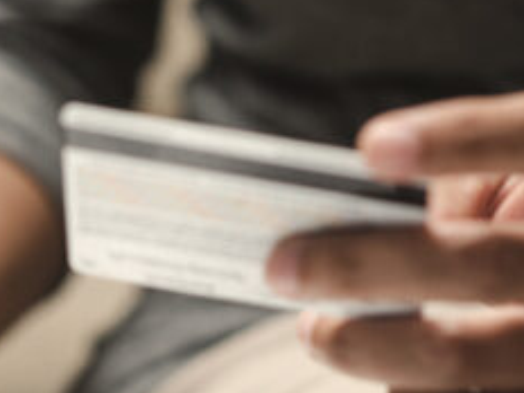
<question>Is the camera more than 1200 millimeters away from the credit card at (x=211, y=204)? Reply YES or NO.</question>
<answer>NO.</answer>
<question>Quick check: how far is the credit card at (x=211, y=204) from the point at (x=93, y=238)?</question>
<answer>approx 43 millimeters</answer>
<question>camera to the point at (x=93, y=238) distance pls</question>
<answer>Looks like 541 millimeters.</answer>
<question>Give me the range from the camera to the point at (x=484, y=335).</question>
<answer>Approximately 519 millimeters.</answer>
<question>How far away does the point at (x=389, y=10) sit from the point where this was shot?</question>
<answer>Looks like 755 millimeters.</answer>
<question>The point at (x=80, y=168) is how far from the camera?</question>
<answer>It's roughly 519 millimeters from the lens.</answer>
